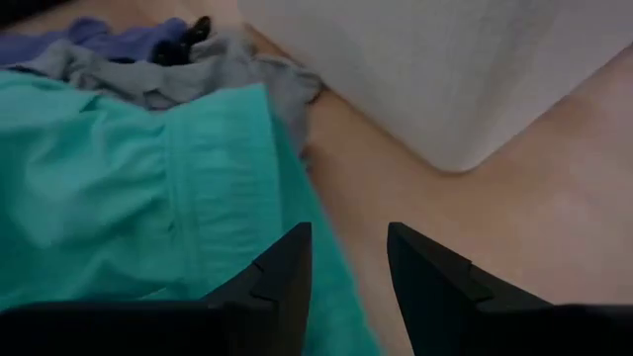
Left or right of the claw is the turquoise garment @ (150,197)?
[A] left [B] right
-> A
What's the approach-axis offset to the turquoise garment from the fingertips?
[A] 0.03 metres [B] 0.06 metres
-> A
